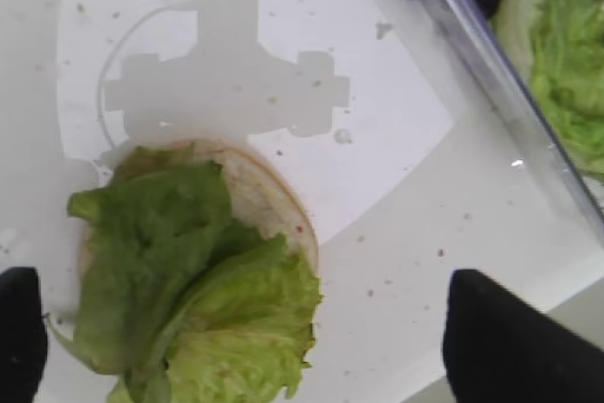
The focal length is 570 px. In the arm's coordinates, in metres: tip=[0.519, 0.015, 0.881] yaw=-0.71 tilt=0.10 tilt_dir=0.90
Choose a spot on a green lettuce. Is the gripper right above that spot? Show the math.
Green lettuce: at (197, 310)
Where the gripper would land: (244, 171)
Error right in the image ≈ -0.015 m
Error up in the image ≈ -0.045 m
Image right, in the arm's axes = (cos(yaw), sin(yaw)) = (cos(-0.71), sin(-0.71)) = (0.758, -0.652)
Image up, in the arm's axes = (-sin(yaw), cos(yaw)) = (0.652, 0.758)
Move = error right × image right + error up × image up = -0.015 × (0.758, -0.652) + (-0.045) × (0.652, 0.758) = (-0.041, -0.024) m
Target = tip + move = (0.519, 0.015) + (-0.041, -0.024) = (0.478, -0.009) m
Length of the move = √((-0.041)² + (-0.024)²) = 0.048 m
Lined up (within 0.02 m)? 0.048 ≥ 0.02, so no
